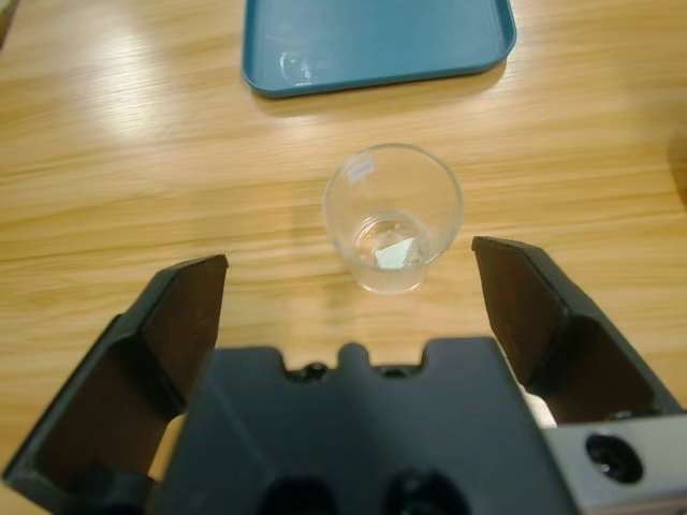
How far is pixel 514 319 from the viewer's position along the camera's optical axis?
0.309 ft

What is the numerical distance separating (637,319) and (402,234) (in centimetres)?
16.8

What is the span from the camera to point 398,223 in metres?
0.25

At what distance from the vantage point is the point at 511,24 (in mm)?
261

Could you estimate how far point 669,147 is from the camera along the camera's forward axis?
0.23m

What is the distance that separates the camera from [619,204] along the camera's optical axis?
23.0 cm

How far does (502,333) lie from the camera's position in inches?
3.97

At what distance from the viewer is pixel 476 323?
223 mm

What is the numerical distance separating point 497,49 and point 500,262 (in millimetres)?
259

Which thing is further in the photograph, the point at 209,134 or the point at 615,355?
the point at 209,134

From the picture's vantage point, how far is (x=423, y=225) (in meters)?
0.24

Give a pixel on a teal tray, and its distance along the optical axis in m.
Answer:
[376,42], 0.284 m

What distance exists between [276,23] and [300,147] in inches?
5.54

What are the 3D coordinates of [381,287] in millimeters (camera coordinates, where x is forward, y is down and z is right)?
(220, 6, 21)

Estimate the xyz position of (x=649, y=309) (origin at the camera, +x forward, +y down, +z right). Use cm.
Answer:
(21.1, 2.1, 20.2)

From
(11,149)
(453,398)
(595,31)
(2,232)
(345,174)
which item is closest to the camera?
(453,398)

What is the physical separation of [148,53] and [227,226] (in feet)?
0.72

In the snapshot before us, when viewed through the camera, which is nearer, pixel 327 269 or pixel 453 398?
pixel 453 398
